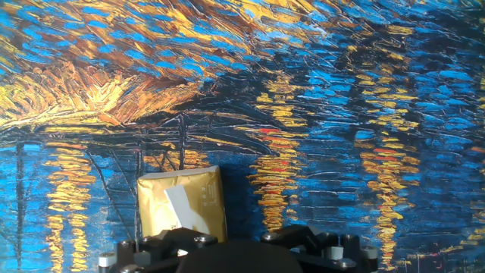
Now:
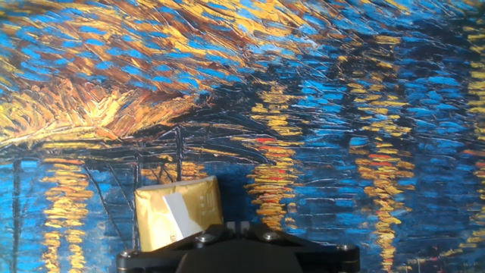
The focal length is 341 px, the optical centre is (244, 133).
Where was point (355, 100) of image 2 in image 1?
[363, 92]
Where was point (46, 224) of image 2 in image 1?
[49, 207]
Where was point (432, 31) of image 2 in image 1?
[447, 22]
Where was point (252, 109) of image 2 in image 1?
[257, 99]
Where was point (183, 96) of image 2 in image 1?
[186, 83]
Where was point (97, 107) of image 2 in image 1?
[100, 91]
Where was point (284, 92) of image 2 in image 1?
[290, 82]
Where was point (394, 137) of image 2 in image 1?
[401, 132]
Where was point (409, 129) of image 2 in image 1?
[417, 124]
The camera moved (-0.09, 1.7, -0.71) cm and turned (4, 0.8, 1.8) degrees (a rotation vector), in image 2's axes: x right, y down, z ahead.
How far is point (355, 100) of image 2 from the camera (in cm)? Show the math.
Same point in image 1: (363, 92)
Lens distortion: small
Without the rotation = (363, 92) rotated by (-4, -0.8, -1.8) degrees = (356, 113)
Parallax in y = 113 − 100 = 13 px
Pixels from centre = 113 − 133 = -20 px
Depth = (focal length × move down − pixels from centre × move ahead) ÷ parallax = (341 × 1.7 − (-20) × (-0.71)) ÷ 13 = (579.7 − 14.2) ÷ 13 = 565.5 ÷ 13 = 43.5 cm
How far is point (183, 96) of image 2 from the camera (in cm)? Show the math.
Same point in image 1: (186, 83)
Lens distortion: small
Without the rotation = (186, 83) rotated by (-4, -0.8, -1.8) degrees = (180, 109)
Parallax in y = 109 − 96 = 13 px
Pixels from centre = 109 − 133 = -24 px
Depth = (focal length × move down − pixels from centre × move ahead) ÷ parallax = (341 × 1.7 − (-24) × (-0.71)) ÷ 13 = (579.7 − 17.04) ÷ 13 = 562.66 ÷ 13 = 43.3 cm
